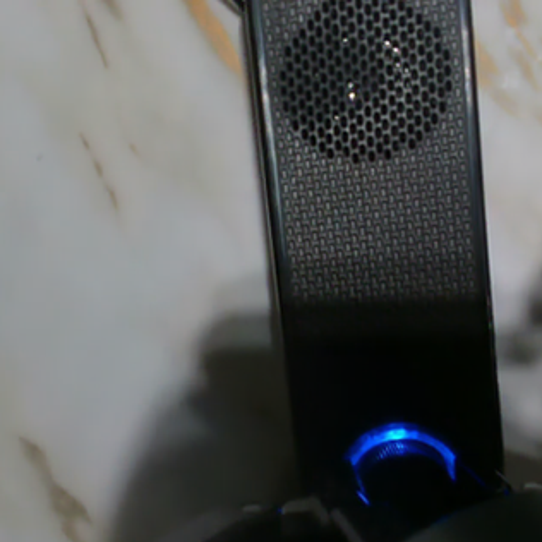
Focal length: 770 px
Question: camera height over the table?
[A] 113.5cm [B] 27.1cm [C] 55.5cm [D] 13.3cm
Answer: B

